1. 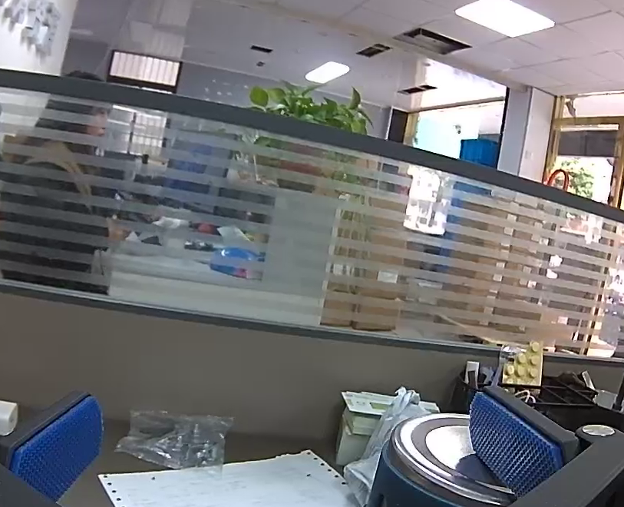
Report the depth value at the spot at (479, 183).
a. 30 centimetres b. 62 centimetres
b
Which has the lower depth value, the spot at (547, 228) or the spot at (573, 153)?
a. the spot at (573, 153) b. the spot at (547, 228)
b
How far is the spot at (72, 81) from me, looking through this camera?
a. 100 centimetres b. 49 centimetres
b
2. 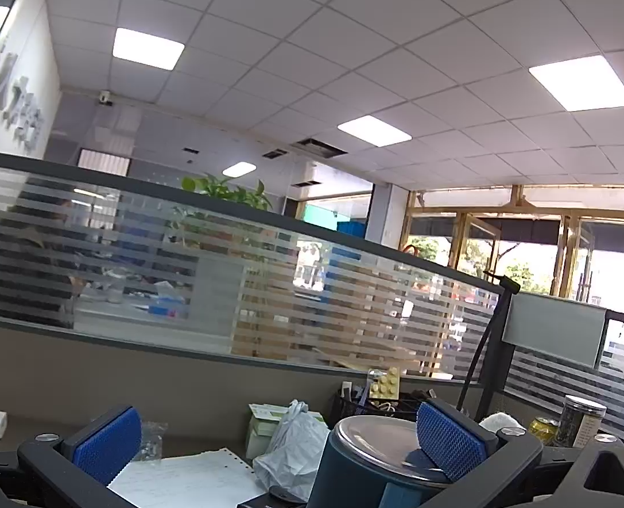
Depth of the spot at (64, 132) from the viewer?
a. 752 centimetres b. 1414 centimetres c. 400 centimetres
c
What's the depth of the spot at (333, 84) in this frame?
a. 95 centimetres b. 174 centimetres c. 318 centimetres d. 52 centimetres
c
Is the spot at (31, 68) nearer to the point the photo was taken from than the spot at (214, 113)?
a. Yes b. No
a
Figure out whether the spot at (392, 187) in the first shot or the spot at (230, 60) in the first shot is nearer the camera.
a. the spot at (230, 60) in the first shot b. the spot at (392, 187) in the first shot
b
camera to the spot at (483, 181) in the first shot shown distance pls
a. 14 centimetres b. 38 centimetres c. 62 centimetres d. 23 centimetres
c
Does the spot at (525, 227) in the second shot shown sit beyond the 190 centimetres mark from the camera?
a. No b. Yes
b
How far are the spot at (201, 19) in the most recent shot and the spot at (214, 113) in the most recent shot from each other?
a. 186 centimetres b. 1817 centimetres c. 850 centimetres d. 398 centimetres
a
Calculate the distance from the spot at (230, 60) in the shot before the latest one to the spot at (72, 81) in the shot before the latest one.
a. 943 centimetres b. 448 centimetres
b
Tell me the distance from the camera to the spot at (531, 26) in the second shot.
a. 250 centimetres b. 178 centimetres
b
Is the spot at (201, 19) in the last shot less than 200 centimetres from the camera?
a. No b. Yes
a
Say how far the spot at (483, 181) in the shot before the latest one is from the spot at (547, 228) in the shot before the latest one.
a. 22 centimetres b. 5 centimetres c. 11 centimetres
c
